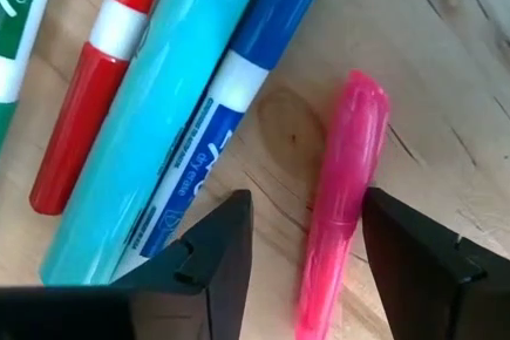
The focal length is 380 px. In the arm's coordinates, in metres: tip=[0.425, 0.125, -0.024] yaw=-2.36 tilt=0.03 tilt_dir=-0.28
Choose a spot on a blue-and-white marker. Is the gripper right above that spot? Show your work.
Blue-and-white marker: at (245, 102)
Spot straight below the gripper: (307, 204)
Gap right in the picture ≈ -0.016 m
Gap up in the picture ≈ 0.032 m
Picture right, in the arm's axes = (cos(yaw), sin(yaw)) = (cos(-2.36), sin(-2.36)) = (-0.710, -0.704)
Picture up, in the arm's axes = (-sin(yaw), cos(yaw)) = (0.704, -0.710)
Move = gap right * picture right + gap up * picture up = -0.016 * (-0.710, -0.704) + 0.032 * (0.704, -0.710) = (0.034, -0.011) m
Goal = tip + move = (0.425, 0.125) + (0.034, -0.011) = (0.459, 0.114) m
Distance to move = sqrt(0.034^2 + (-0.011)^2) = 0.036 m
Lined up (within 0.02 m)? 0.036 >= 0.02, so no
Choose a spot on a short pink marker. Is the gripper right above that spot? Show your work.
Short pink marker: at (339, 203)
Spot straight below the gripper: (307, 204)
Gap right in the picture ≈ 0.007 m
Gap up in the picture ≈ 0.006 m
Picture right, in the arm's axes = (cos(yaw), sin(yaw)) = (cos(-2.36), sin(-2.36)) = (-0.710, -0.704)
Picture up, in the arm's axes = (-sin(yaw), cos(yaw)) = (0.704, -0.710)
Move = gap right * picture right + gap up * picture up = 0.007 * (-0.710, -0.704) + 0.006 * (0.704, -0.710) = (-0.001, -0.009) m
Goal = tip + move = (0.425, 0.125) + (-0.001, -0.009) = (0.424, 0.116) m
Distance to move = sqrt((-0.001)^2 + (-0.009)^2) = 0.009 m
Lined up (within 0.02 m)? 0.009 < 0.02, so yes
